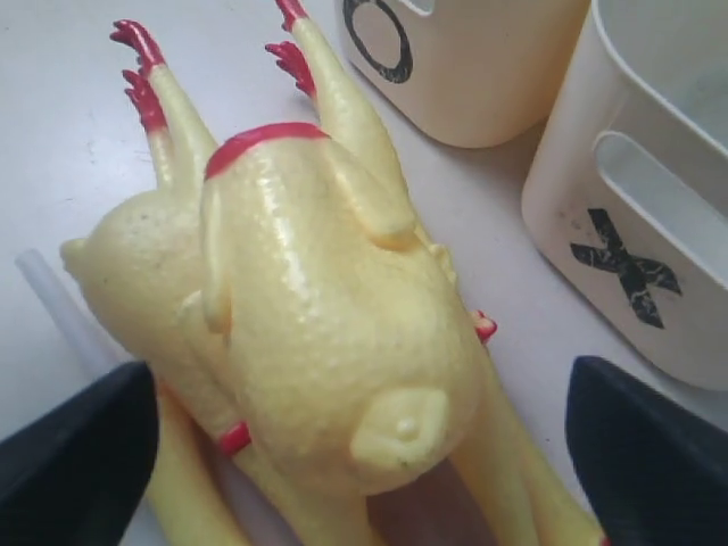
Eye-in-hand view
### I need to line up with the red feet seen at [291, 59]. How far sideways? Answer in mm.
left by 39 mm

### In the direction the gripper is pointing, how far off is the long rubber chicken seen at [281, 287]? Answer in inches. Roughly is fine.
~2 in

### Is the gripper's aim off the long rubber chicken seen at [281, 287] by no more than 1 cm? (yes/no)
no

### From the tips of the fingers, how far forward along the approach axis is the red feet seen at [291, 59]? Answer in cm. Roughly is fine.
~26 cm

